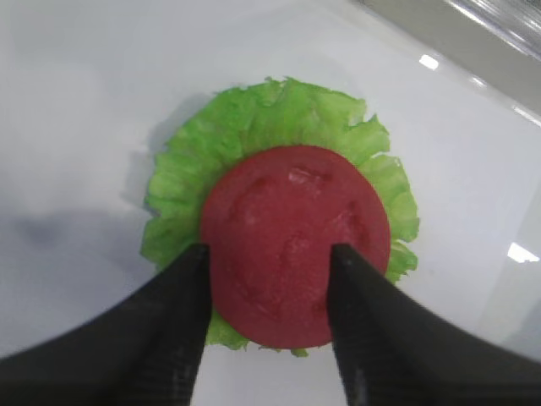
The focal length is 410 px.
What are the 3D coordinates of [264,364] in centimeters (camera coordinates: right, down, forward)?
(-0.4, 8.5, 20.2)

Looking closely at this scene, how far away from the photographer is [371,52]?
204mm

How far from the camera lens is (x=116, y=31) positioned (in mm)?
185

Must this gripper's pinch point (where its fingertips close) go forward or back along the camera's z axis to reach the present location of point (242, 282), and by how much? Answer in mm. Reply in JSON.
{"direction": "forward", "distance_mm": 29}

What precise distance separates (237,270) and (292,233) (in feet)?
0.08

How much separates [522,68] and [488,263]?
0.323ft

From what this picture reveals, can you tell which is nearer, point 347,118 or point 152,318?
point 152,318

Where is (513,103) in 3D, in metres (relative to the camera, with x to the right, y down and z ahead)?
(0.125, -0.045, 0.216)

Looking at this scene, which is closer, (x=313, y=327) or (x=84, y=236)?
(x=313, y=327)

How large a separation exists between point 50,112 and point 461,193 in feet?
0.66

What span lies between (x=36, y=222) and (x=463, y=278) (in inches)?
8.19

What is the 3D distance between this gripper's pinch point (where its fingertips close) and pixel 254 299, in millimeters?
34

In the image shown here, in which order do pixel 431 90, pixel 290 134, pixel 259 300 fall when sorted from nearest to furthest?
pixel 259 300
pixel 290 134
pixel 431 90

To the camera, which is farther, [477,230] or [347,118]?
[477,230]

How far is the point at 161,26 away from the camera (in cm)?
18.8

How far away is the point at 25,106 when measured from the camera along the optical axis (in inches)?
7.11

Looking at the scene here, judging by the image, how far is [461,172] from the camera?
0.21 m

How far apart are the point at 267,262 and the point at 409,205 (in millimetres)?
74

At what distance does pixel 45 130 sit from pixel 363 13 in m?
0.16

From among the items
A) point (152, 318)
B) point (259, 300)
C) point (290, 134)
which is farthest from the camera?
point (290, 134)

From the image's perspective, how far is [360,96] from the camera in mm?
204

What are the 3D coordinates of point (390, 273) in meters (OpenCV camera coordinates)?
(0.053, 0.037, 0.185)

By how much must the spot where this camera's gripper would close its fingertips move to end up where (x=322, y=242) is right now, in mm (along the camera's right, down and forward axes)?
(19, -6, 31)

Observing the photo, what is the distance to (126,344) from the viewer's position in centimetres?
6.6

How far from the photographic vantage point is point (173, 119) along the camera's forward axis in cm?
19.0

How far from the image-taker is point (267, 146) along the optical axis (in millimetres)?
173

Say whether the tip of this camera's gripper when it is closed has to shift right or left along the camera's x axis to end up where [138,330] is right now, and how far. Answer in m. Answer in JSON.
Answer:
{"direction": "left", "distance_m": 0.023}
